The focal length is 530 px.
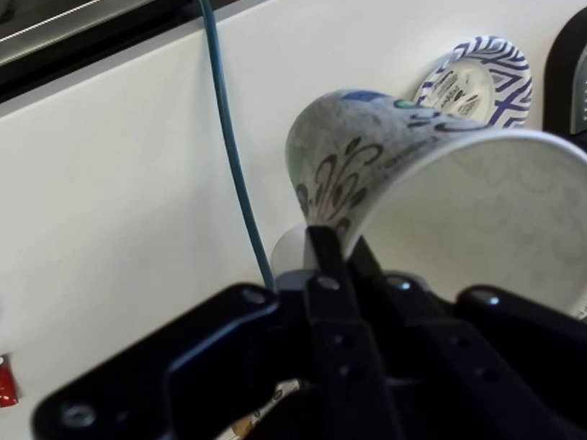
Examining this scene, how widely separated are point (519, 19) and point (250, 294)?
0.567 metres

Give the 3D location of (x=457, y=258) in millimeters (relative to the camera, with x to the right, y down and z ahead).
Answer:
(66, 15, 225)

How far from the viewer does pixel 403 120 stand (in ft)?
0.596

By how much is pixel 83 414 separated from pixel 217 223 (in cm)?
44.1

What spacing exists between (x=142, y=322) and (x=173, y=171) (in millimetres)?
169

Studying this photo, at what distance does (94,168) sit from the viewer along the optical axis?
1.442 ft

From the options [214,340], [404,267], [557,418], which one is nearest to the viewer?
[557,418]

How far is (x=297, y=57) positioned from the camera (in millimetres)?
482

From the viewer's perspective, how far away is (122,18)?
431mm

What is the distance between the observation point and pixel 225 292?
4.79 inches

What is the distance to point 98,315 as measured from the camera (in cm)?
50.8

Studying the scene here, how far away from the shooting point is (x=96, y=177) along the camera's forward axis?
44.4 centimetres

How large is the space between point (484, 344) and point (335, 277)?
4.1 centimetres

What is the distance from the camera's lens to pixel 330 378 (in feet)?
0.294

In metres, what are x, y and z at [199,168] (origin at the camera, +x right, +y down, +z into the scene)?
(-0.088, -0.048, 0.485)

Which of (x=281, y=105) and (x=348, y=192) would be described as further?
(x=281, y=105)

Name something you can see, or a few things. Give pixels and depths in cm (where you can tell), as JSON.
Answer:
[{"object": "blue-green cable", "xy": [228, 127]}, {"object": "blue-patterned bowl", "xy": [465, 87], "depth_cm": 58.7}, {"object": "patterned paper cup", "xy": [346, 141], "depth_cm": 19.0}]

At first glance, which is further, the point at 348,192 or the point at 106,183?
the point at 106,183
